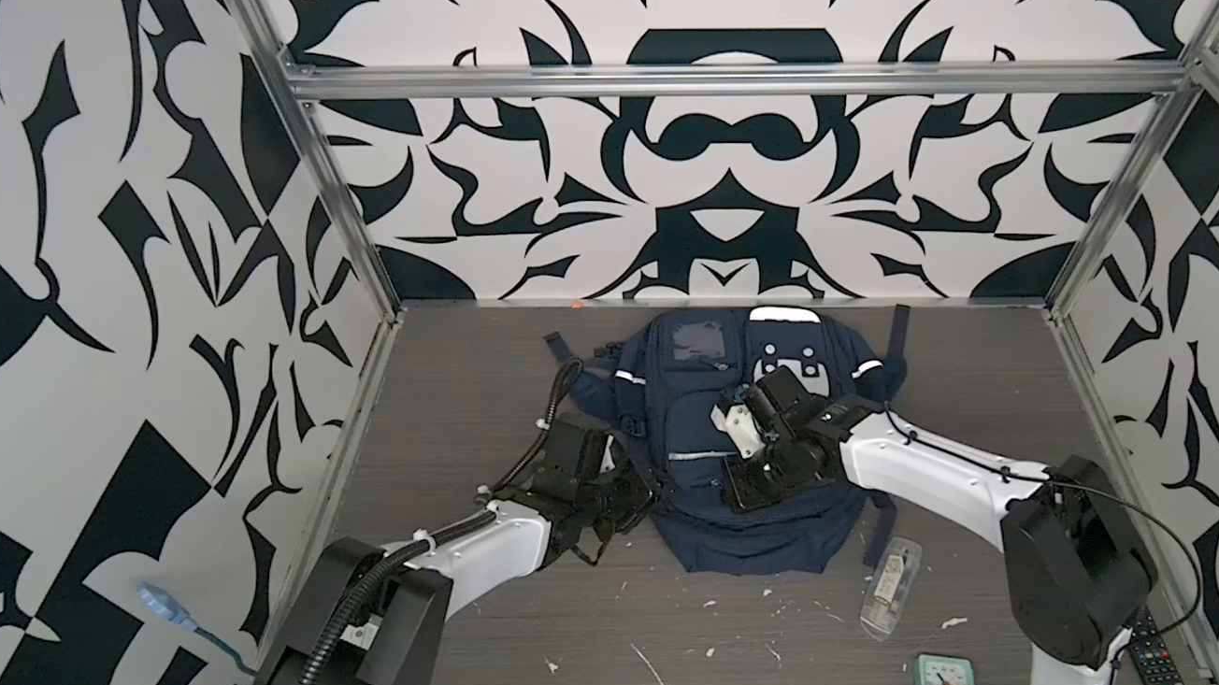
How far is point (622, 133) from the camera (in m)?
1.043
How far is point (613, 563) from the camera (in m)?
0.937
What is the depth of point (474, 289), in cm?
127.0
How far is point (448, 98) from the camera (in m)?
0.988
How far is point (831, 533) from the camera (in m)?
0.909
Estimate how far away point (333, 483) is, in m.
1.064
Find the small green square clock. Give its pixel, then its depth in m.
(937, 675), 0.828 m
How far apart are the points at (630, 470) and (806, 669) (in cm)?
32.3
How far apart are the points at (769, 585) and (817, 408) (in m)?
0.289
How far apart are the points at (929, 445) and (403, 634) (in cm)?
43.3
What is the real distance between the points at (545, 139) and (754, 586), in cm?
70.2
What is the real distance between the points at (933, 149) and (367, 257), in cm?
91.7
